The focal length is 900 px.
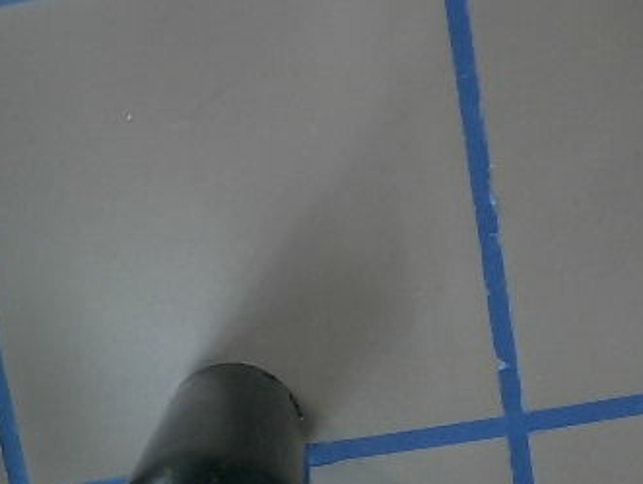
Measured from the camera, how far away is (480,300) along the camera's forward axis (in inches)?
16.48

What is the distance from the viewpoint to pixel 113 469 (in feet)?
1.381

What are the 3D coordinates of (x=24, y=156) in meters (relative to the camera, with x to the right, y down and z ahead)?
(-0.136, -0.039, 0.404)

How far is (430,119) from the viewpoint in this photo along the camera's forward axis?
409 millimetres

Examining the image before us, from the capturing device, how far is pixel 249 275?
41.3 centimetres

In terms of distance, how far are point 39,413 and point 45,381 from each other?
1.6cm

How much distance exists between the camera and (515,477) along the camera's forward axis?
1.405ft

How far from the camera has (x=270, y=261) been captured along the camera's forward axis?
0.413m

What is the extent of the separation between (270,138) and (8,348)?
0.158 metres

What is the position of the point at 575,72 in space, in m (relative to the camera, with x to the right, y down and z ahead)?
(0.111, -0.074, 0.410)

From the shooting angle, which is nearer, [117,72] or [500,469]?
[117,72]

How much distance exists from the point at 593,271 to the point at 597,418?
0.069 metres

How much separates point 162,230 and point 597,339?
0.674 ft

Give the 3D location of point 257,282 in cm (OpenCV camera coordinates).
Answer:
(-3.0, 1.9, 41.4)

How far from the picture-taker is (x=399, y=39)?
0.405m

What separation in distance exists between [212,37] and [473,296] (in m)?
0.166

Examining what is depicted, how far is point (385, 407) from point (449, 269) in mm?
71

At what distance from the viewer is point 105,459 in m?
0.420

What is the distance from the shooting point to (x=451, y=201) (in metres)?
0.413
